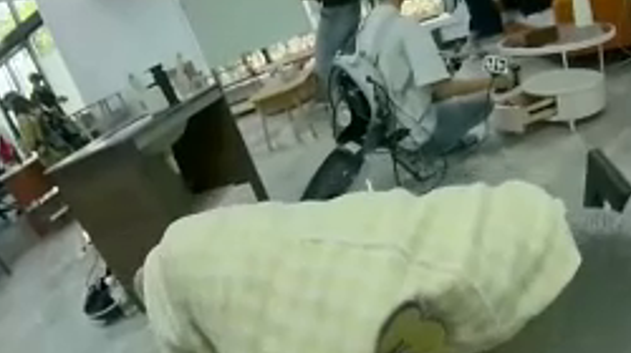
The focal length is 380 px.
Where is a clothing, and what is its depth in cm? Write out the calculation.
Position in the image: (392, 41)
Opposite edges: (376, 9), (435, 115)
Span in the image = √((435 − 376)² + (115 − 9)²) = 121 px
True span ≈ 49.7 cm
Depth = focal length × true span / span in the image = 380 × 49.7 / 121 = 156.1 cm
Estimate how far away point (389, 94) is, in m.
1.51
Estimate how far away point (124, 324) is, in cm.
164.3
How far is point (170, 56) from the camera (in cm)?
479.3
